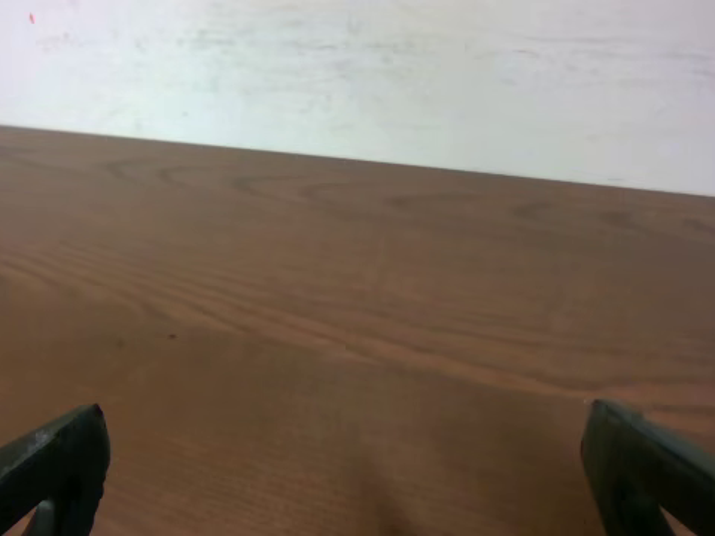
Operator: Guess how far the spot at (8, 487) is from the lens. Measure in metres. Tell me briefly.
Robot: The estimated depth of the spot at (8, 487) from the camera is 0.070 metres.
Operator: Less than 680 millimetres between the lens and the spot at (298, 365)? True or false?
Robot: True
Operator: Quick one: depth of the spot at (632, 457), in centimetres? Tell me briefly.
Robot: Looking through the camera, the spot at (632, 457) is about 7.9 centimetres away.
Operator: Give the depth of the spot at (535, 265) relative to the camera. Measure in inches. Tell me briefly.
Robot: Measured from the camera, the spot at (535, 265) is 17.2 inches away.
